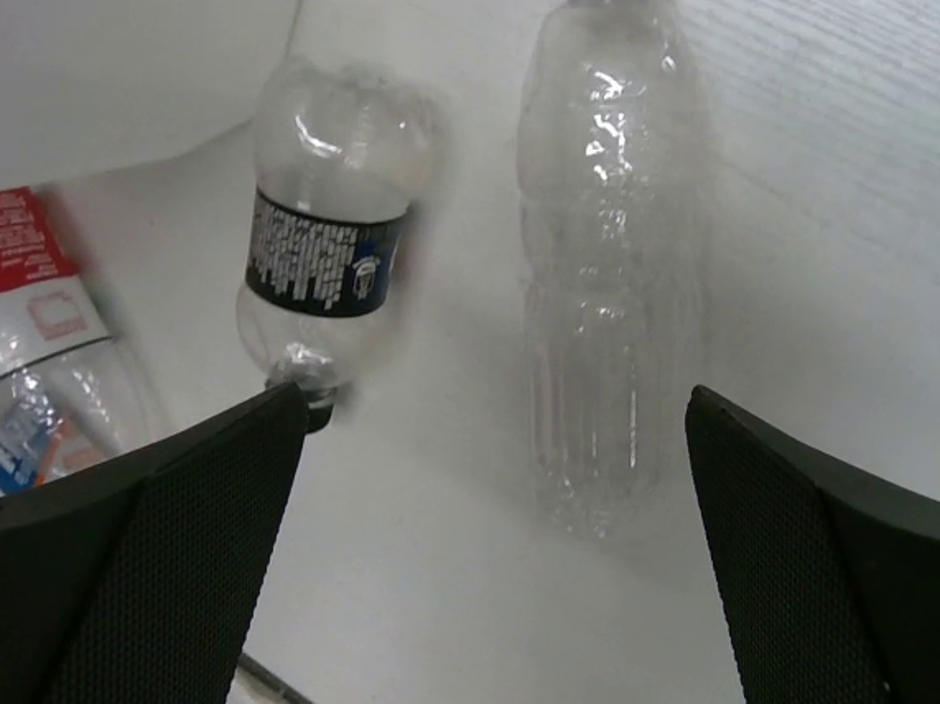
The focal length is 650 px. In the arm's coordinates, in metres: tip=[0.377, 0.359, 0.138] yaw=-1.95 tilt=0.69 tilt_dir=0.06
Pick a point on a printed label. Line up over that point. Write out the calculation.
Printed label: at (313, 267)
Spot straight below the gripper: (605, 294)
Gap right in the picture: about -0.097 m
Gap up in the picture: about 0.014 m
Picture right, in the arm's axes = (cos(yaw), sin(yaw)) = (cos(-1.95), sin(-1.95)) = (-0.370, -0.929)
Picture up, in the arm's axes = (-sin(yaw), cos(yaw)) = (0.929, -0.370)
Move = gap right * picture right + gap up * picture up = -0.097 * (-0.370, -0.929) + 0.014 * (0.929, -0.370) = (0.049, 0.085) m
Goal = tip + move = (0.377, 0.359) + (0.049, 0.085) = (0.426, 0.444) m
Distance to move = sqrt(0.049^2 + 0.085^2) = 0.098 m
Lined up to begin with (within 0.02 m)? 0.098 >= 0.02, so no
